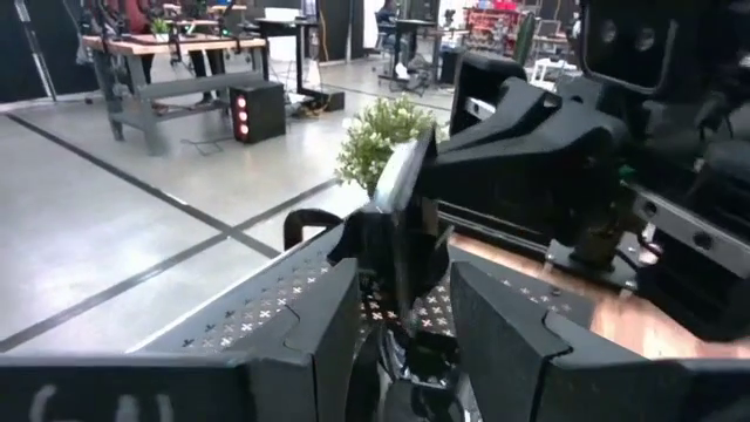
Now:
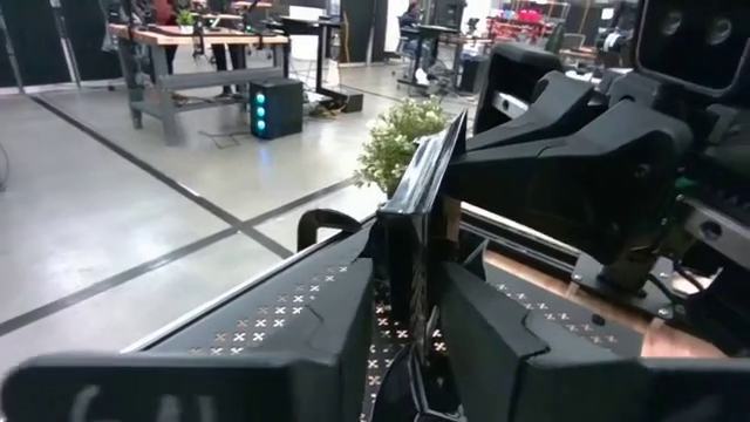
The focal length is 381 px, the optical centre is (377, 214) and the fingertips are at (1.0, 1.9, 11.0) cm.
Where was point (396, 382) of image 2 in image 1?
[373, 353]
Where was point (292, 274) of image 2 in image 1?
[277, 272]
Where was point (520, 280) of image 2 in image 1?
[499, 265]
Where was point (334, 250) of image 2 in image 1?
[315, 247]
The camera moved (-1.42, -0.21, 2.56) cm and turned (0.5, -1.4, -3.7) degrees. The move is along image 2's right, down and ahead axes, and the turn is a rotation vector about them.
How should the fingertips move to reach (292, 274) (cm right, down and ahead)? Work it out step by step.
Match in image 1: (277, 272)
Lens distortion: small
Corrected for the turn = (277, 272) rotated by (-0.5, 1.4, 3.7) degrees = (283, 269)
Parallax in x = 283 - 292 = -9 px, too small to triangulate
Depth ~ 28.8 cm
Right of the camera = (x - centre x) * depth / focal length = (292 - 377) * 28.8 / 381 = -6.4 cm
Down from the camera = (y - centre y) * depth / focal length = (274 - 214) * 28.8 / 381 = 4.5 cm
Offset = (right, down, depth) - fingertips = (-6.4, 4.5, 28.8) - (1.0, 1.9, 11.0) = (-7.4, 2.6, 17.8) cm
Is that point where the fingertips would close? no
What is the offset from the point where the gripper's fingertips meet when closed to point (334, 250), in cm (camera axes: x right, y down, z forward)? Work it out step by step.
Match in image 1: (315, 247)
Lens distortion: small
Corrected for the turn = (315, 247) rotated by (-0.5, 1.4, 3.7) degrees = (322, 246)
Parallax in x = 322 - 334 = -12 px
Pixels from centre = 322 - 377 = -55 px
Depth = (focal length * move right - pixels from centre * move ahead) / parallax = (381 * (-1.42) - (-55) * 2.56) / (-12) = (-541.02 - (-140.8)) / (-12) = -400.22 / (-12) = 33.4 cm
Right of the camera = (x - centre x) * depth / focal length = (334 - 377) * 33.4 / 381 = -3.8 cm
Down from the camera = (y - centre y) * depth / focal length = (250 - 214) * 33.4 / 381 = 3.2 cm
Offset = (right, down, depth) - fingertips = (-3.8, 3.2, 33.4) - (1.0, 1.9, 11.0) = (-4.8, 1.3, 22.4) cm
Is that point where the fingertips would close? no
